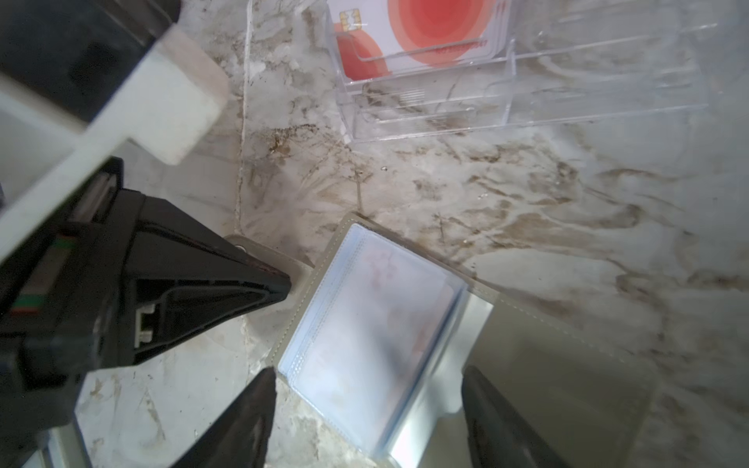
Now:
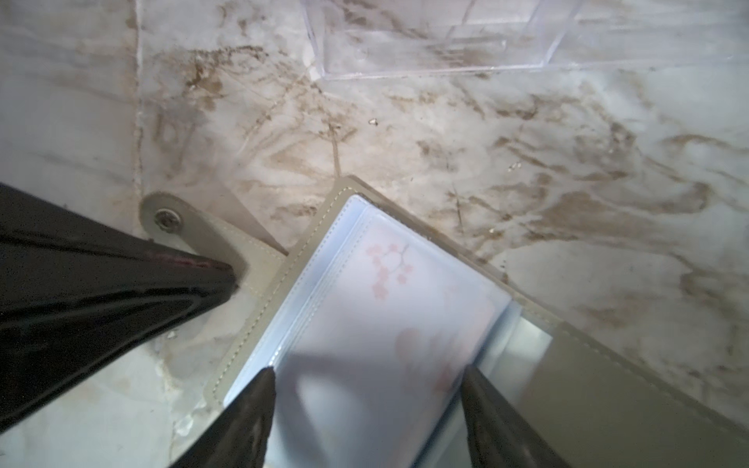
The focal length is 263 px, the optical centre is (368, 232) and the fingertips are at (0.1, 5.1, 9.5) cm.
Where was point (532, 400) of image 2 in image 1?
[479, 351]
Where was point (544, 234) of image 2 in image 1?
[504, 244]
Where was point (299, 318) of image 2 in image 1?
[324, 304]
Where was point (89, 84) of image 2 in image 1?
[214, 152]
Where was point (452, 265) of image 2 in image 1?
[430, 262]
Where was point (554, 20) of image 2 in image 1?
[514, 93]
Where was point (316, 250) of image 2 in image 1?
[332, 261]
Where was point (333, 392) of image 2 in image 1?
[348, 353]
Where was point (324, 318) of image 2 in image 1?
[340, 303]
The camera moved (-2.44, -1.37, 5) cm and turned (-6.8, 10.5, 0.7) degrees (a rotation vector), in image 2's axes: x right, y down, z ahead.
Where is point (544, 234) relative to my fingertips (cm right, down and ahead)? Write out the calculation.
In image 1: (504, 244)
Lens distortion: small
Corrected for the turn = (504, 244) rotated by (6.8, -10.5, -0.7) degrees = (448, 212)
Parallax in x = 448 - 544 = -96 px
Pixels from centre = 448 - 368 = 80 px
Depth = (focal length * move right - pixels from centre * move ahead) / parallax = (263 * (-2.44) - 80 * 5) / (-96) = (-641.72 - 400) / (-96) = -1041.72 / (-96) = 10.9 cm
Right of the camera = (x - centre x) * depth / focal length = (544 - 368) * 10.9 / 263 = 7.3 cm
Down from the camera = (y - centre y) * depth / focal length = (234 - 232) * 10.9 / 263 = 0.1 cm
Offset = (right, down, depth) - fingertips = (7.3, 0.1, 10.9) - (0.1, 5.1, 9.5) = (7.2, -5.0, 1.4) cm
Is that point where the fingertips would close? no
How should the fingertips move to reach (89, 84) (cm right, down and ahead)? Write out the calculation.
In image 1: (214, 152)
Lens distortion: small
Corrected for the turn = (214, 152) rotated by (6.8, -10.5, -0.7) degrees = (129, 104)
Parallax in x = 129 - 89 = 40 px
Pixels from centre = 129 - 368 = -239 px
Depth = (focal length * move right - pixels from centre * move ahead) / parallax = (263 * (-2.44) - (-239) * 5) / 40 = (-641.72 - (-1195)) / 40 = 553.28 / 40 = 13.8 cm
Right of the camera ~ -14.7 cm
Down from the camera ~ -7.2 cm
Offset = (right, down, depth) - fingertips = (-14.7, -7.2, 13.8) - (0.1, 5.1, 9.5) = (-14.8, -12.3, 4.3) cm
Is that point where the fingertips would close? no
